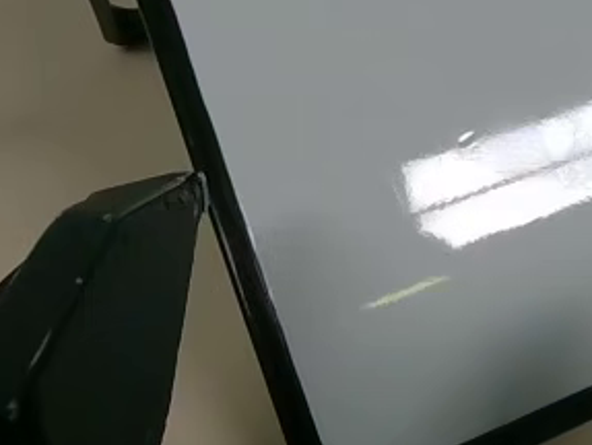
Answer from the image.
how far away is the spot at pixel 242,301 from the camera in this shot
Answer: ~13 centimetres
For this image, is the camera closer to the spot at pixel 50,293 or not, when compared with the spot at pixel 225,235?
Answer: Yes
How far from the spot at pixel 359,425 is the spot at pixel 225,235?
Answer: ~4 centimetres
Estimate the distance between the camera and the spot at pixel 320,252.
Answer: ~13 centimetres
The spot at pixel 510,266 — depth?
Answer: ~13 centimetres
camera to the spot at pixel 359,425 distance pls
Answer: ~13 centimetres
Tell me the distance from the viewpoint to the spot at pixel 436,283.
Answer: ~13 centimetres
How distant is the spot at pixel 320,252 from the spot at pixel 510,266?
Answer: ~3 centimetres
